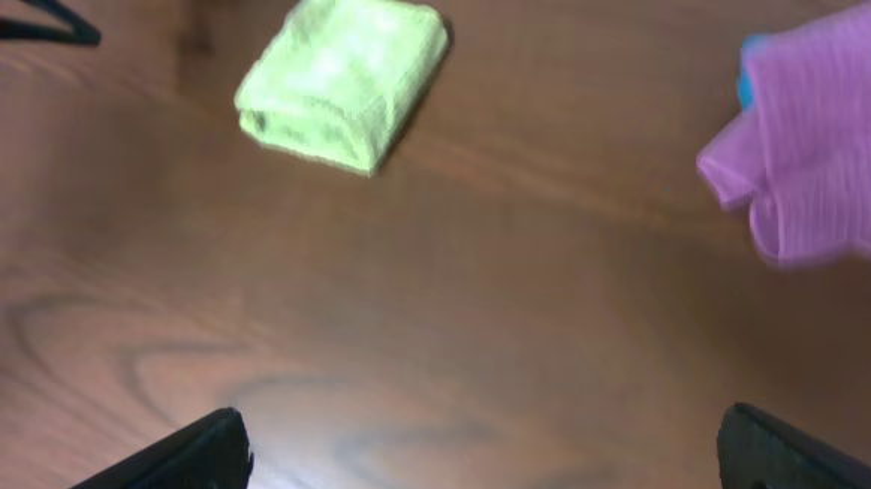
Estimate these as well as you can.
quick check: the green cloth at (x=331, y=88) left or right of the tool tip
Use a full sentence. To center on the green cloth at (x=331, y=88), the arm must translate left.
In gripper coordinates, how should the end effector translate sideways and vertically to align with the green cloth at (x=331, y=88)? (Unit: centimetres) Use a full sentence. To line the gripper up with the green cloth at (x=331, y=88) in its own frame, it should move 12.3 centimetres left and 3.9 centimetres up.
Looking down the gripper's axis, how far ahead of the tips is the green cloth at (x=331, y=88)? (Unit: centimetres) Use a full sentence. Moving straight along its axis, the tool tip reaches the level of the green cloth at (x=331, y=88) after 36.0 centimetres.
